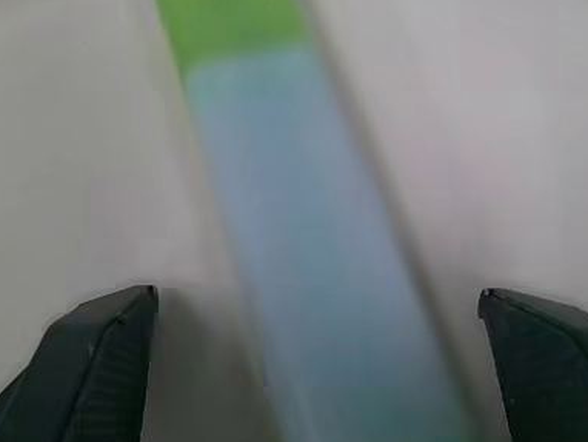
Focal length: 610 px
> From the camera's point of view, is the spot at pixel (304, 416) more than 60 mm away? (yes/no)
Yes.
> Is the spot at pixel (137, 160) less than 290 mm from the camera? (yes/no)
Yes.
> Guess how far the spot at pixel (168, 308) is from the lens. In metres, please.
The spot at pixel (168, 308) sits about 0.103 m away.
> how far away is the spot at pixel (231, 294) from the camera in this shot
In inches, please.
4.1 in, roughly.
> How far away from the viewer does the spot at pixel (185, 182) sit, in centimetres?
Roughly 11.4 cm.
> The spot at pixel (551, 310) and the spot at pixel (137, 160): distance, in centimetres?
Estimated: 7.7 cm.
